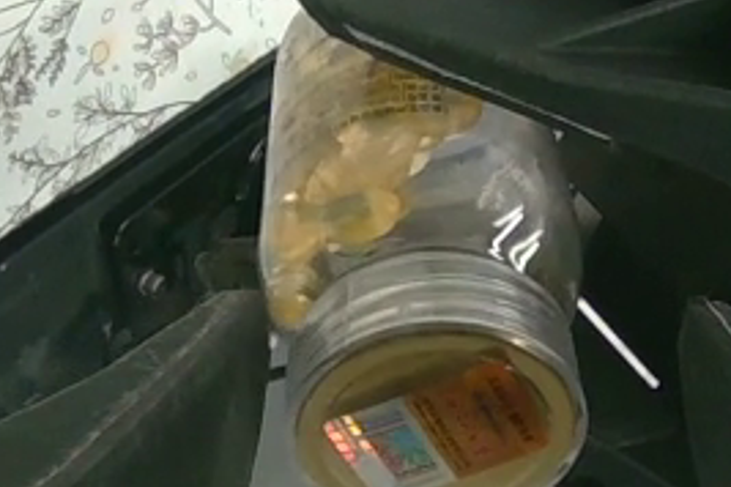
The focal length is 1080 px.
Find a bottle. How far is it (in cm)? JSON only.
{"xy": [422, 247], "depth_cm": 14.3}
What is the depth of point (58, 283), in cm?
40.4
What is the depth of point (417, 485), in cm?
14.3
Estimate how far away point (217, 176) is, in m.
0.471
